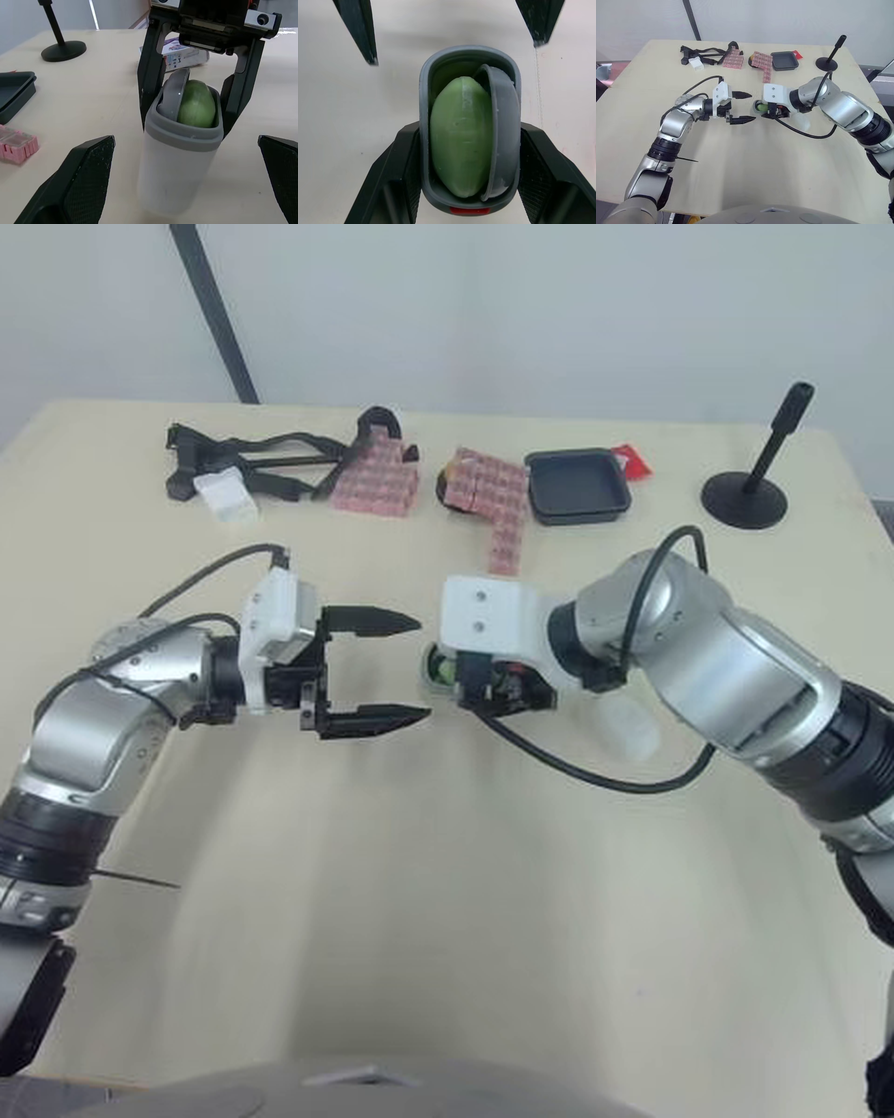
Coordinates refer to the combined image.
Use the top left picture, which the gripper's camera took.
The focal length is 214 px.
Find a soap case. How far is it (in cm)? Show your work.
Position in the image: (178, 164)
Edge pixels: (144, 129), (212, 160)
Apparent size = sqrt((212 - 144)**2 + (160 - 129)**2) = 75 px
Real size ~ 4.0 cm
Depth = focal length * real size / apparent size = 214 * 4.0 / 75 = 11.4 cm
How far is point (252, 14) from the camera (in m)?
0.124
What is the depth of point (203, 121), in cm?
11.6
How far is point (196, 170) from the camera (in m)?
0.116
